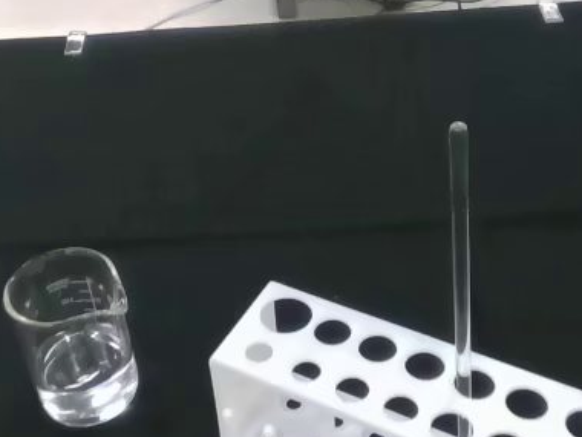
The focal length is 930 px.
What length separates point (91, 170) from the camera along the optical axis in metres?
0.818

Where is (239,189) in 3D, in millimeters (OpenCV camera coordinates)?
(-43, -25, 788)

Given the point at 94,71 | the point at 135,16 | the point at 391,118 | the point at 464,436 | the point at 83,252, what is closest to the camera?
the point at 464,436

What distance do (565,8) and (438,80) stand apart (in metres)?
0.198

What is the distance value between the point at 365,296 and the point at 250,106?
274 mm

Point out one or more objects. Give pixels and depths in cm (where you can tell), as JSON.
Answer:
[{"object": "glass rod", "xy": [458, 258]}, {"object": "black cloth", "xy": [253, 164], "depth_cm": 81.5}, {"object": "small glass beaker", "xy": [74, 336]}]

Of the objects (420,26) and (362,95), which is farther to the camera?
(420,26)

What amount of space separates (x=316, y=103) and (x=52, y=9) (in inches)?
76.77

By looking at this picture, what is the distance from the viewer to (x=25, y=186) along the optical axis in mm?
805

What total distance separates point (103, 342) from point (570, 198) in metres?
0.400

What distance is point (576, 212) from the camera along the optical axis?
746mm

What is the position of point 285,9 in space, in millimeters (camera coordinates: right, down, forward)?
(-15, -576, 2576)

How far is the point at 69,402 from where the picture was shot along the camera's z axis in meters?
0.589

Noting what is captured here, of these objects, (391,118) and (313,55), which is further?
(313,55)

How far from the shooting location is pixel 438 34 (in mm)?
970

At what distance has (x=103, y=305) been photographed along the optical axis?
2.001 ft

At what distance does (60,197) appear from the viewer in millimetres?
792

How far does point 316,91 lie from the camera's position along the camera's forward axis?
900 millimetres
